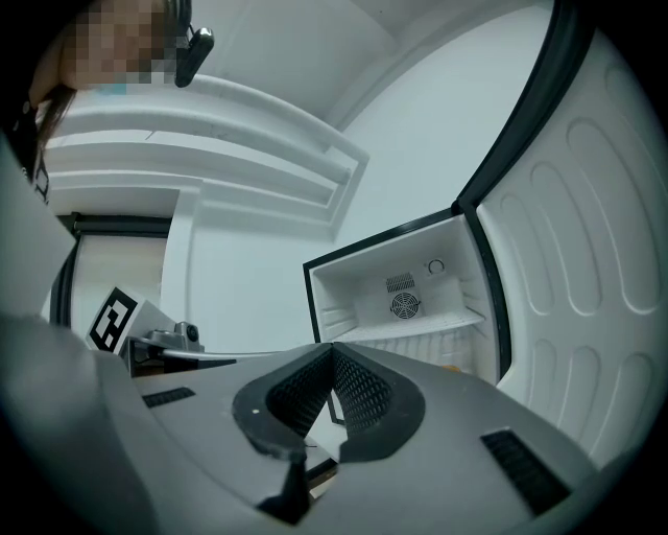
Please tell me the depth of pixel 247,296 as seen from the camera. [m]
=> 0.726 m.
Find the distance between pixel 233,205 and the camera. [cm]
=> 80.7 cm.
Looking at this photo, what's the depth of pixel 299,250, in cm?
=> 104.5 cm.
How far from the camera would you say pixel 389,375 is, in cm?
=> 6.3 cm.
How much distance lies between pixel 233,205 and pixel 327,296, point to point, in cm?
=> 81.8 cm.
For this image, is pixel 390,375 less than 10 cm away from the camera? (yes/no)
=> Yes.
